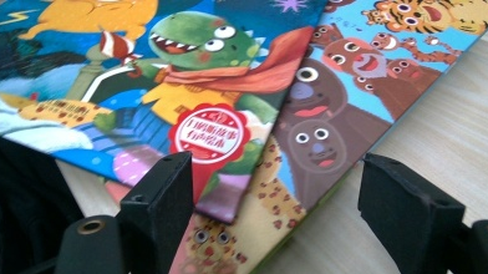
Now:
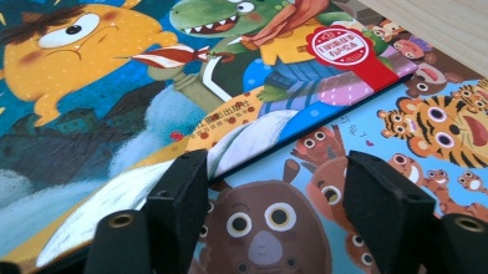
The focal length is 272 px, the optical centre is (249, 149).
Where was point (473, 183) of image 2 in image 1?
[434, 40]
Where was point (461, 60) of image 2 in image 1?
out of view
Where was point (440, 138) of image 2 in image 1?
[409, 19]
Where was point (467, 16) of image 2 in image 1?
out of view
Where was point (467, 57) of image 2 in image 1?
out of view
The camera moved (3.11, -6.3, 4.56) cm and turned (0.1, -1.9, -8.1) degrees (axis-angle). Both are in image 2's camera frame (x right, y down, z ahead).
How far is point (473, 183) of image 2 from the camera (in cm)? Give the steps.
In image 1: (434, 40)
Lens distortion: small
With the camera's turn undone = (434, 40) rotated by (-0.1, 1.9, 8.1) degrees = (461, 66)
Disparity in y = 66 - 183 = -117 px
Pixels from centre = 66 - 149 = -83 px
Depth = (focal length · move down - pixels from centre · move ahead) / disparity = (272 · (-6.3) - (-83) · 4.56) / (-117) = (-1713.6 - (-378.48)) / (-117) = -1335.12 / (-117) = 11.4 cm
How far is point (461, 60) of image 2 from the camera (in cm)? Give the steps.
In image 1: out of view, so can't triangulate
Depth by eye ≈ 20.0 cm
